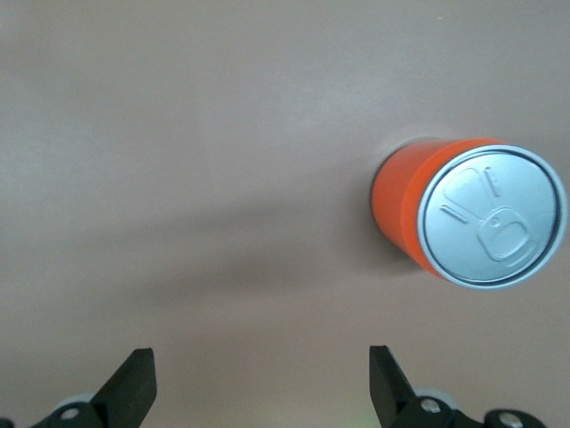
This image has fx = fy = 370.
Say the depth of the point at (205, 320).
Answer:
It's roughly 649 mm from the lens.
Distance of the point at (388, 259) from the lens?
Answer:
620 mm or so.
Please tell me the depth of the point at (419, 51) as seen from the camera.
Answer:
It's about 558 mm away.
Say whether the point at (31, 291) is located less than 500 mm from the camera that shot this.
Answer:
no
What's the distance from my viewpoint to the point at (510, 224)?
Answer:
Approximately 407 mm.
